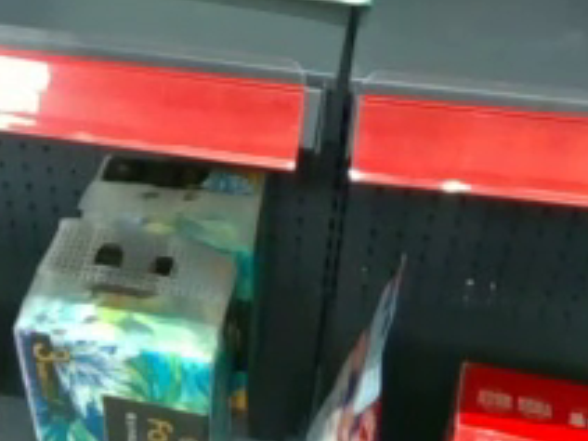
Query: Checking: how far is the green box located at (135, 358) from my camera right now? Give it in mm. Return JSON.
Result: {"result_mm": 576}
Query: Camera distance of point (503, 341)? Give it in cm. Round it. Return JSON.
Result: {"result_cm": 85}
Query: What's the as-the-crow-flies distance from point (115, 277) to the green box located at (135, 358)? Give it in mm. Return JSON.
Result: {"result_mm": 62}
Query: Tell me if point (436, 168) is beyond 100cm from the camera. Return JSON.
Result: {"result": false}
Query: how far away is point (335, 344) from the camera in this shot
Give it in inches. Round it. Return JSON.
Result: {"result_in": 33}
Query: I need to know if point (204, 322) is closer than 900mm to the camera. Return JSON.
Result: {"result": true}
